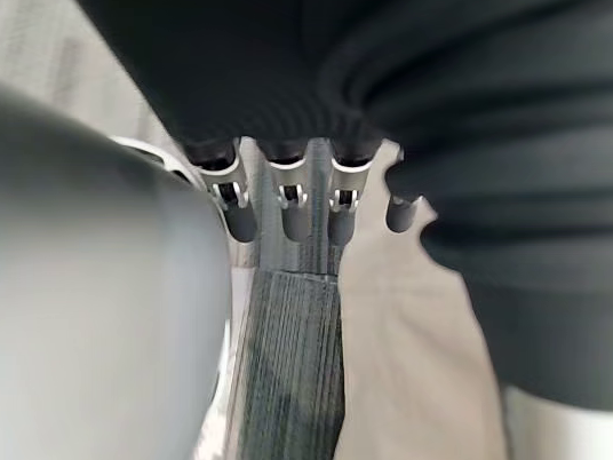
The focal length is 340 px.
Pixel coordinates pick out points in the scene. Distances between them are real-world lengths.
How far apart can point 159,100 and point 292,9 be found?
42mm

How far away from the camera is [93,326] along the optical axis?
7.3cm

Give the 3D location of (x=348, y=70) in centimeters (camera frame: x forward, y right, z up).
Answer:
(6.3, 0.7, 2.8)

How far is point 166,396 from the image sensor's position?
96mm

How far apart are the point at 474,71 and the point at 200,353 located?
0.350ft

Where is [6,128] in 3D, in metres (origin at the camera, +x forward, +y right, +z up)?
(0.071, -0.060, 0.020)

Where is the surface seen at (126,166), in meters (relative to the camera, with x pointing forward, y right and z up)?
(0.092, -0.047, 0.016)

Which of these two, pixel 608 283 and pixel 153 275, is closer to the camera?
pixel 608 283

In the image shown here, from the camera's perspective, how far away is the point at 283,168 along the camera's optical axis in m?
0.15

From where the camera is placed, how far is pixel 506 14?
1.85 inches

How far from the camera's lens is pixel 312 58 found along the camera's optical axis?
0.07 meters

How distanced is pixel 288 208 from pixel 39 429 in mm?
129

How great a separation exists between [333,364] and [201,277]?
1.564ft

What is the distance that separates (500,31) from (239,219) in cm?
12.7

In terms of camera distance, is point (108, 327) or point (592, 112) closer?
point (592, 112)

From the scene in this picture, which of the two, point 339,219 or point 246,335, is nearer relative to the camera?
point 339,219

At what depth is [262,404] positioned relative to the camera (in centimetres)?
51.7

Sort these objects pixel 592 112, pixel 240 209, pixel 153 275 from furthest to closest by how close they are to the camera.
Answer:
1. pixel 240 209
2. pixel 153 275
3. pixel 592 112

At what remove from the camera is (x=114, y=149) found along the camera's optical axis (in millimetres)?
95

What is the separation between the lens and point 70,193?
0.07 meters

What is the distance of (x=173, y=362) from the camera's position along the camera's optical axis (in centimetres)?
9.7

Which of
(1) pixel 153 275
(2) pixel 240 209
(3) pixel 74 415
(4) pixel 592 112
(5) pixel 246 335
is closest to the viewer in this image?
(4) pixel 592 112

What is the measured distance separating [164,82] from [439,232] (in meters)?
0.07
